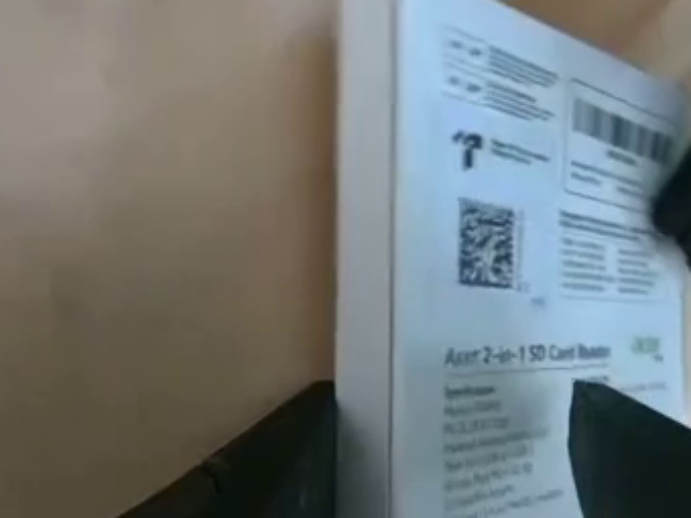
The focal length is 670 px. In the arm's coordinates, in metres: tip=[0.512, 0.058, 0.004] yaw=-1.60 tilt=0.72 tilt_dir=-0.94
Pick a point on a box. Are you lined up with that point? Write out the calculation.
Box: at (492, 307)
Spot straight below the gripper: (470, 412)
Offset right in the image ≈ 0.001 m
Offset up in the image ≈ 0.017 m
Image right, in the arm's axes = (cos(yaw), sin(yaw)) = (cos(-1.60), sin(-1.60)) = (-0.029, -1.000)
Image up, in the arm's axes = (-sin(yaw), cos(yaw)) = (1.000, -0.029)
Move = offset right × image right + offset up × image up = 0.001 × (-0.029, -1.000) + 0.017 × (1.000, -0.029) = (0.017, -0.001) m
Target = tip + move = (0.512, 0.058) + (0.017, -0.001) = (0.529, 0.057) m
Distance to move = √(0.017² + (-0.001)²) = 0.017 m
Lined up (within 0.02 m)? 0.017 < 0.02, so yes
